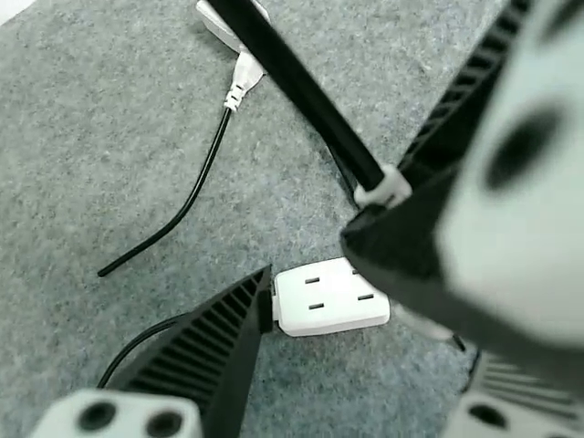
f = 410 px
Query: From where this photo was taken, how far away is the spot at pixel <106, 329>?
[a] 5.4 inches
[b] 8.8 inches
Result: [b] 8.8 inches
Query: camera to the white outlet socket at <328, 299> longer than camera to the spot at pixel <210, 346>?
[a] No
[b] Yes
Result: [b] Yes
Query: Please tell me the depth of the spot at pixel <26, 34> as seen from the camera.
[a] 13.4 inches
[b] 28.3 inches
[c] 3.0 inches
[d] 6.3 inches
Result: [a] 13.4 inches
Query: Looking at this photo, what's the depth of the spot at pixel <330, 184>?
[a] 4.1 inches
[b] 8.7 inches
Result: [b] 8.7 inches
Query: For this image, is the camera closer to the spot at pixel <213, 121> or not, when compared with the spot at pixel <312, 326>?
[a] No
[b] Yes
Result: [a] No
